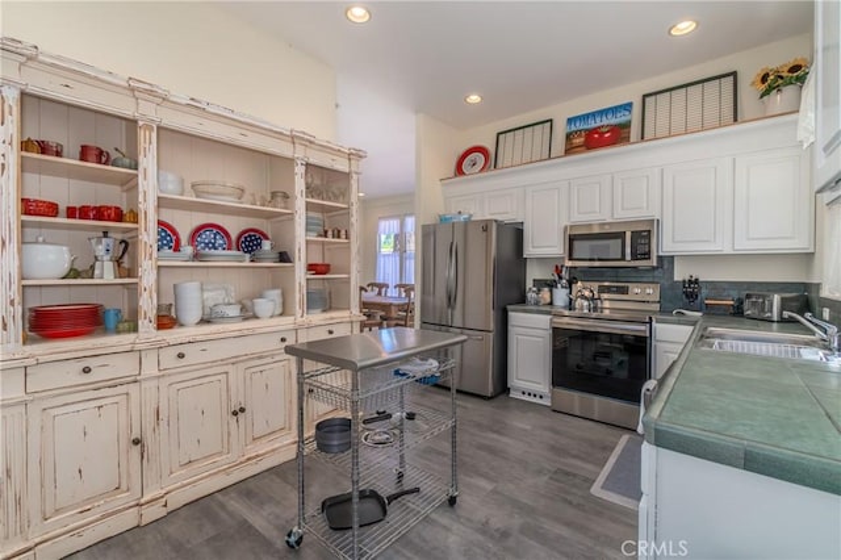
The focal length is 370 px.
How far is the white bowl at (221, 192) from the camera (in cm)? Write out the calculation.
Edges: (190, 187), (245, 193)
Real size ~ 34.7 cm
Size in the image = sqrt((245 - 190)**2 + (193 - 187)**2) = 55 px
Depth = focal length * real size / size in the image = 370 * 34.7 / 55 = 233.4 cm
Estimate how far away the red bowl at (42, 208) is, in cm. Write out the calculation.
Edges: (21, 206), (59, 210)
Real size ~ 17.6 cm
Size in the image = sqrt((59 - 21)**2 + (210 - 206)**2) = 38 px
Depth = focal length * real size / size in the image = 370 * 17.6 / 38 = 171.4 cm
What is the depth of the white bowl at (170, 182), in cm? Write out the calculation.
Edges: (157, 182), (183, 182)
Real size ~ 14.8 cm
Size in the image = 183 - 157 = 26 px
Depth = focal length * real size / size in the image = 370 * 14.8 / 26 = 210.6 cm
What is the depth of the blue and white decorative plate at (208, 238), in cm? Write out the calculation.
Edges: (188, 238), (232, 238)
Real size ~ 29.4 cm
Size in the image = 232 - 188 = 44 px
Depth = focal length * real size / size in the image = 370 * 29.4 / 44 = 247.2 cm
